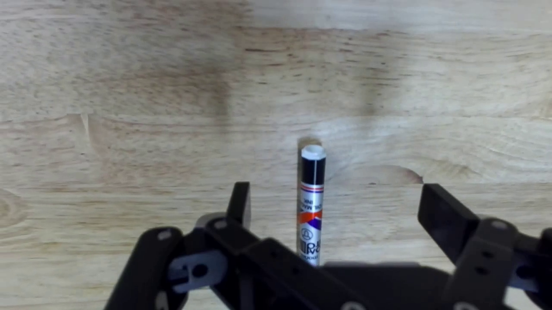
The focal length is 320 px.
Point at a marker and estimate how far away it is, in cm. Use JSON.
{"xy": [312, 202], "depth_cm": 21.2}
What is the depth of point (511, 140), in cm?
21.9
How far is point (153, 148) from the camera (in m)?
0.20
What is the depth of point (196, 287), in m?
0.12
